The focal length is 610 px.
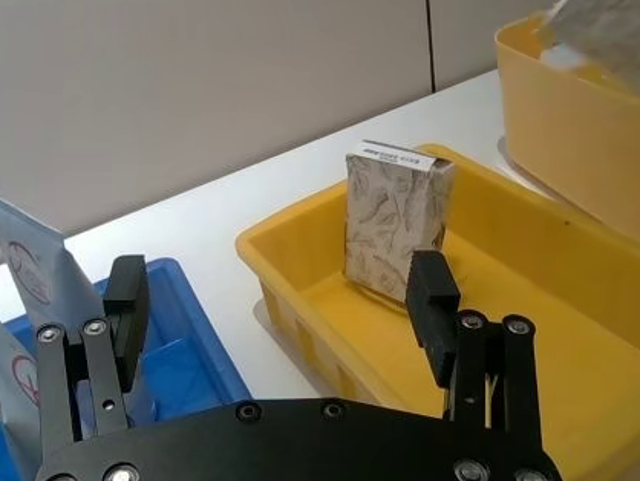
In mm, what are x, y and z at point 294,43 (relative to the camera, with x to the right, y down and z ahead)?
(-25, -196, 591)

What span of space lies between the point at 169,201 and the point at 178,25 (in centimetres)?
17.6

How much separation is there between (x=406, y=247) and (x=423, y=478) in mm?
294

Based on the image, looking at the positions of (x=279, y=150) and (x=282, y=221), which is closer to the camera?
(x=282, y=221)

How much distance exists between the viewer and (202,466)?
4.51 inches

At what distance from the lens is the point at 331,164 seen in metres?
0.62

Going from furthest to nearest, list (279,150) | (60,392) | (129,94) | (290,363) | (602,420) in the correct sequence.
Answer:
(279,150) > (129,94) > (290,363) > (602,420) > (60,392)

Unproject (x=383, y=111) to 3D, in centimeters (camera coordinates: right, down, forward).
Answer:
(7.3, -15.1, 70.3)

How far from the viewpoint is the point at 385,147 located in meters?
0.39

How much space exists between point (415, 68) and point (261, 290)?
1.245 ft

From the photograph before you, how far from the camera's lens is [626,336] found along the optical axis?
0.39 m

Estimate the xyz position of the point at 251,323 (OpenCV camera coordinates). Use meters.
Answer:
(-0.052, 0.062, 0.454)

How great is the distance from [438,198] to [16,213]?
23.9 centimetres

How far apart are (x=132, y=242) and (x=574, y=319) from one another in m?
0.37

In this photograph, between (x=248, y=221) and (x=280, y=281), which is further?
(x=248, y=221)

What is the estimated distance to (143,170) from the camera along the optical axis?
0.57 meters

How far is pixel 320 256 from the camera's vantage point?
0.46m

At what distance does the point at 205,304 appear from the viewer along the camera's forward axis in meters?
0.47

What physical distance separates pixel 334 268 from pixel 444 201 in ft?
0.40

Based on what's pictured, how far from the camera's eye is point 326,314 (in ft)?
1.44

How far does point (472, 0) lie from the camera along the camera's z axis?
683 millimetres

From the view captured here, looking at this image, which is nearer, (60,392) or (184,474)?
(184,474)

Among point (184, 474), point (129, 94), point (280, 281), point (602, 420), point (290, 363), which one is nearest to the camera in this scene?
point (184, 474)
